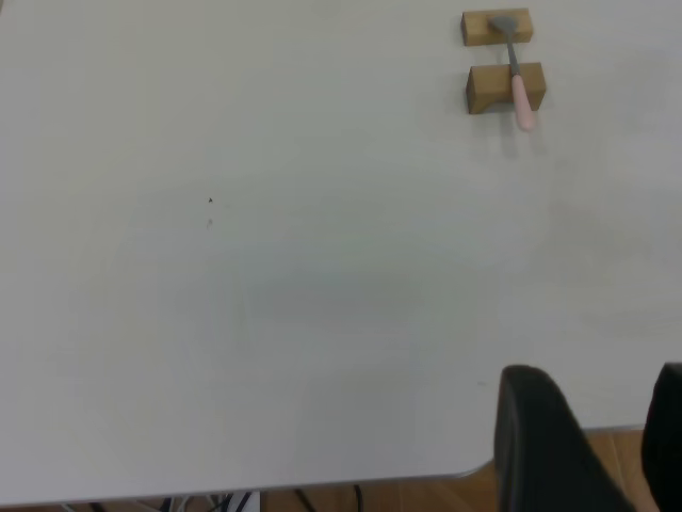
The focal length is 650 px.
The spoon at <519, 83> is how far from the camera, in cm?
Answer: 56.1 cm or so.
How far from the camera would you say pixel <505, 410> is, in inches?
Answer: 4.8 in, roughly.
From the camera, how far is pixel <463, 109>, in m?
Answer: Depth: 0.594 m.
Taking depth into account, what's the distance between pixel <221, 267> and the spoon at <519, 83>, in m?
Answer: Just about 0.296 m.
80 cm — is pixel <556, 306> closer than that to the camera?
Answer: yes
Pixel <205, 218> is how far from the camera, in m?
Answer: Roughly 0.552 m from the viewpoint.
